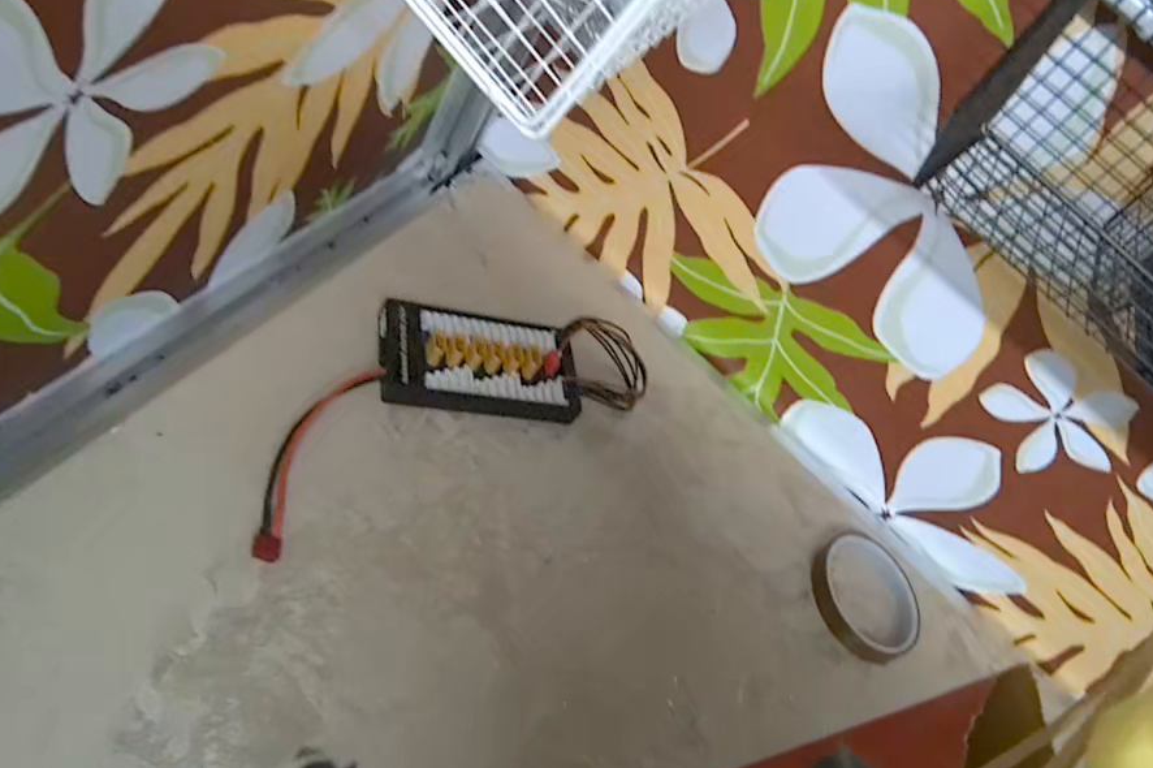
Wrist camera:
Q: Before I go further, how long is the black connector board near (469, 363)?
A: 71mm
B: 37mm
C: 19mm
D: 135mm
A: D: 135mm
Q: need width of the black connector board near (469, 363)
A: 35mm
B: 65mm
A: B: 65mm
Q: How much distance separates the camera from the black connector board near (469, 363)?
A: 988mm
B: 345mm
C: 583mm
A: C: 583mm
